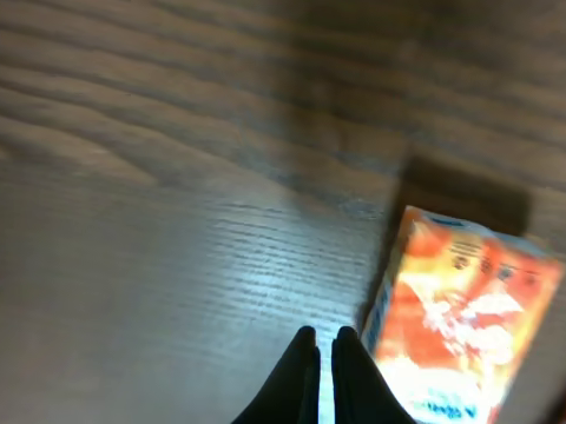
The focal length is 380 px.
**Question:** Pick the nearer of the orange box at [461, 318] and the point at [256, 189].
**Answer:** The orange box at [461, 318].

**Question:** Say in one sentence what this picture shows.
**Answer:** A small orange and white packet or box lies on a dark wooden surface, with black gripper tips at the bottom edge.

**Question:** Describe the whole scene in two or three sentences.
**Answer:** The camera looks down at a dark brown surface with visible wood grain and a pale sheen of reflected light. On the right is a blurry orange and white packet or box with some printing on it, casting a shadow. Two black gripper tips reach in from the bottom edge, and most of the rest of the surface is empty.

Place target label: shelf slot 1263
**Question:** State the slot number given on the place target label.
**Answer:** Slot 1263

**Question:** what depth is the point at [488, 78] at
**Answer:** 13.2 cm.

**Question:** How far from the camera would you say the point at [329, 226] is?
**Answer:** 15.3 cm.

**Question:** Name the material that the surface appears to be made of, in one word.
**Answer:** Wood

